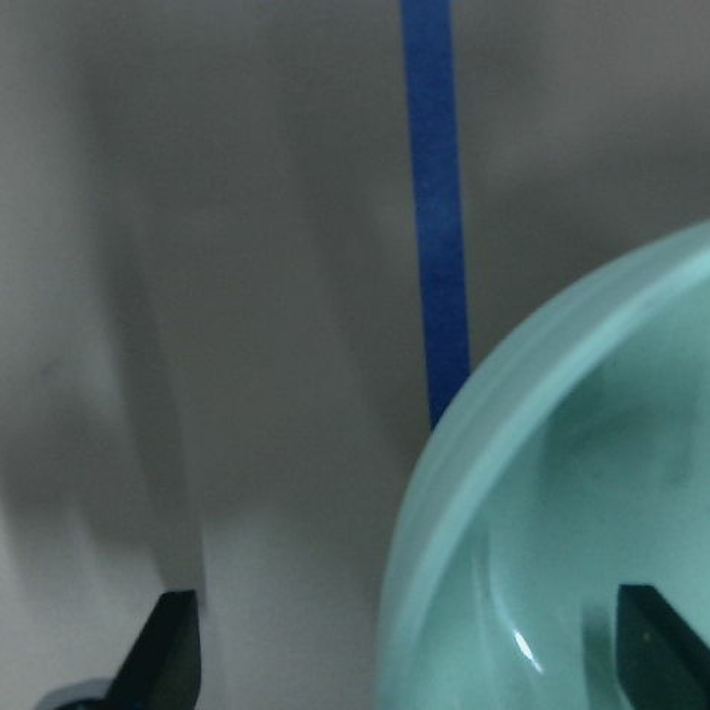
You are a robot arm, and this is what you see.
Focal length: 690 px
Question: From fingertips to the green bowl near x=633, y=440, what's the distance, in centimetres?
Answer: Approximately 6.5 centimetres.

